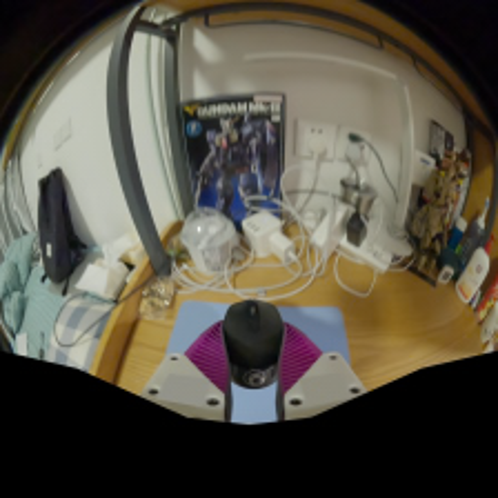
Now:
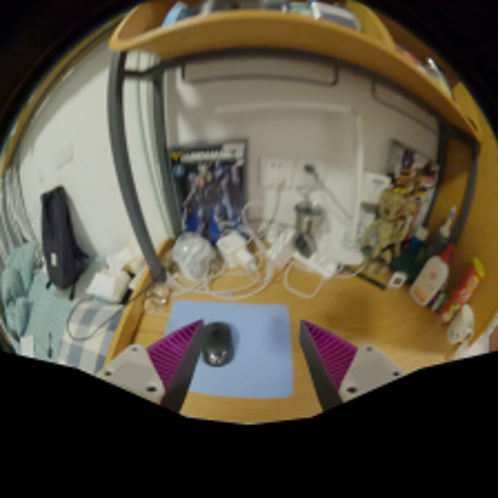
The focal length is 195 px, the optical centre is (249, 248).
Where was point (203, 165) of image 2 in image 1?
[226, 121]
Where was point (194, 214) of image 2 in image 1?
[211, 186]
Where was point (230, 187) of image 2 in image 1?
[261, 151]
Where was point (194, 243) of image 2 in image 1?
[212, 222]
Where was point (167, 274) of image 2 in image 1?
[173, 265]
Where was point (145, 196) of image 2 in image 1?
[149, 168]
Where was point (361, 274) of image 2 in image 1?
[412, 268]
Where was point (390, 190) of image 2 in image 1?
[436, 172]
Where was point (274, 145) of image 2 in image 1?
[314, 107]
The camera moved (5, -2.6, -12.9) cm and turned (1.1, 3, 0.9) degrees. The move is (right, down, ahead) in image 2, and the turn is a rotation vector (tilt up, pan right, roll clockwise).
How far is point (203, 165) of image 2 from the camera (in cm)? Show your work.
Match in image 1: (226, 121)
Lens distortion: too large to triangulate
Depth ≈ 42.1 cm
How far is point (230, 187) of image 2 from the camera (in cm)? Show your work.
Match in image 1: (261, 151)
Lens distortion: too large to triangulate
Depth ≈ 45.6 cm
